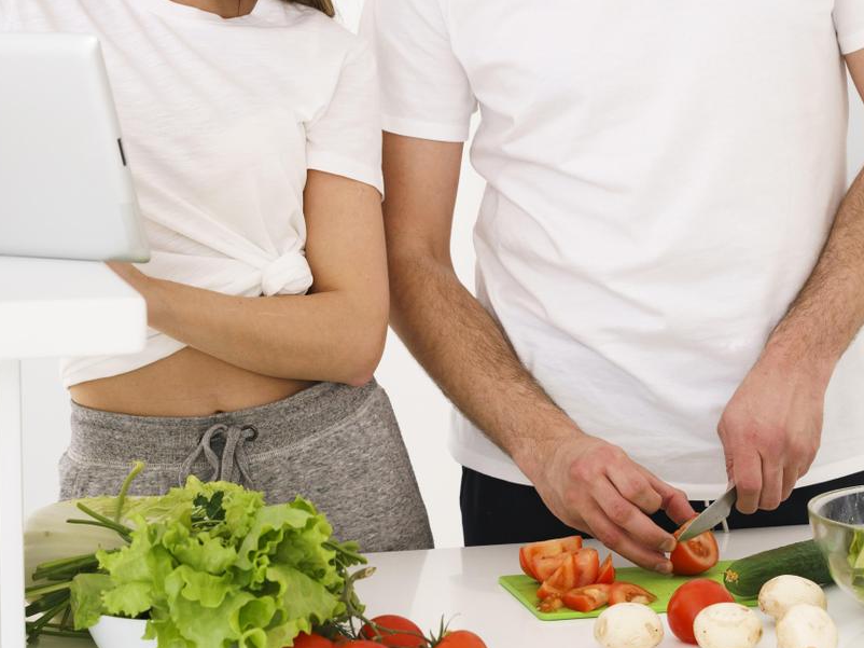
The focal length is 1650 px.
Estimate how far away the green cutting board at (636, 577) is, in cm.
146.4
